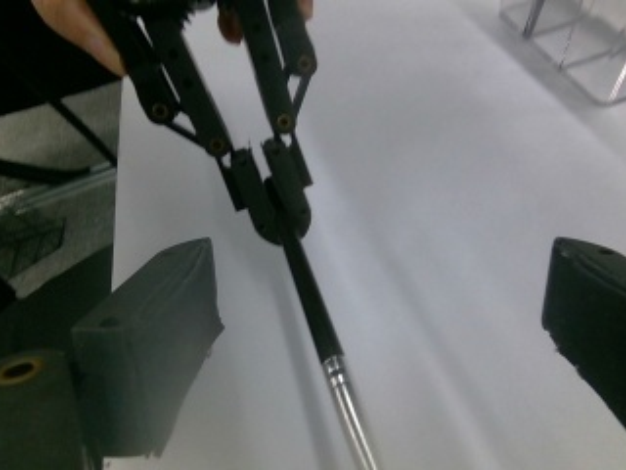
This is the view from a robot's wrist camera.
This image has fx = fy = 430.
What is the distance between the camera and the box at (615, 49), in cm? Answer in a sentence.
In camera coordinates, the box at (615, 49) has a depth of 21.9 centimetres.
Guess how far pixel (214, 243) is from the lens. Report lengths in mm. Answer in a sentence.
From where the picture was taken, pixel (214, 243) is about 251 millimetres away.
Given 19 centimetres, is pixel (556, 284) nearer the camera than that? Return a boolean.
True
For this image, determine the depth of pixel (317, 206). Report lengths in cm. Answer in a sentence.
From the lens, pixel (317, 206) is about 24.9 centimetres away.
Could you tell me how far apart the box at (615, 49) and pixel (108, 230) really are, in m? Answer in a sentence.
Between the box at (615, 49) and pixel (108, 230), the distance is 1.229 metres.
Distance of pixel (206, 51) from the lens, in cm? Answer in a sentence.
Measured from the camera, pixel (206, 51) is 36.6 centimetres away.
